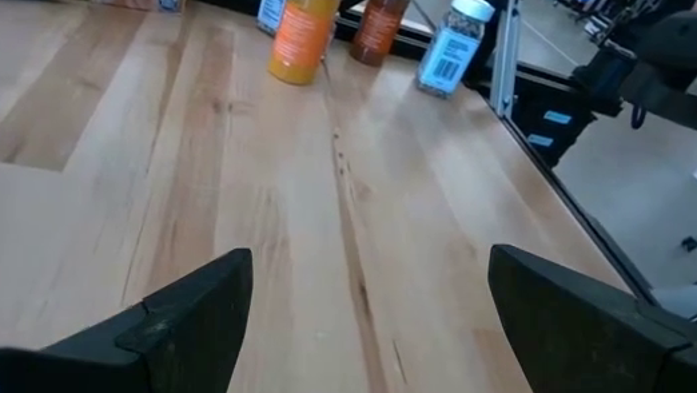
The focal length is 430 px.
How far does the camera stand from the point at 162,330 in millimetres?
62

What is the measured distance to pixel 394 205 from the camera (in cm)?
32.3

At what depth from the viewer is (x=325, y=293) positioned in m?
0.238

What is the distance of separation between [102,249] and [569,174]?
2.264m

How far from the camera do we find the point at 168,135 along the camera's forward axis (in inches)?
11.40

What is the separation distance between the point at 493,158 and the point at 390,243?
205mm

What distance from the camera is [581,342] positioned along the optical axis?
7.5cm

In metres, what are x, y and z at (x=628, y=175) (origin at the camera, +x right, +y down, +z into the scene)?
(1.495, -0.112, 2.374)

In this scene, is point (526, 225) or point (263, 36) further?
point (263, 36)

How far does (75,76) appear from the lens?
0.302 metres

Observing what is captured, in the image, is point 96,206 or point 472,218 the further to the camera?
point 472,218

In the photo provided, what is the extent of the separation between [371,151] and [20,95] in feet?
0.836

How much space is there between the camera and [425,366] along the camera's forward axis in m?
0.226

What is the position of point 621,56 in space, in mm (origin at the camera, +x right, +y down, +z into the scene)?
(399, -205, 644)

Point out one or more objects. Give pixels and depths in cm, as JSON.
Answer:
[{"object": "white-capped jar", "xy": [449, 46], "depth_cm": 47.0}, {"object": "orange jar", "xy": [302, 19], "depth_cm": 37.5}, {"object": "brown jar", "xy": [382, 16], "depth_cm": 48.0}]

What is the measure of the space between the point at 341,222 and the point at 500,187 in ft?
0.599

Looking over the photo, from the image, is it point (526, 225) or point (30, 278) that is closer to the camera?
point (30, 278)

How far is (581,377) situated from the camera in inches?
2.96
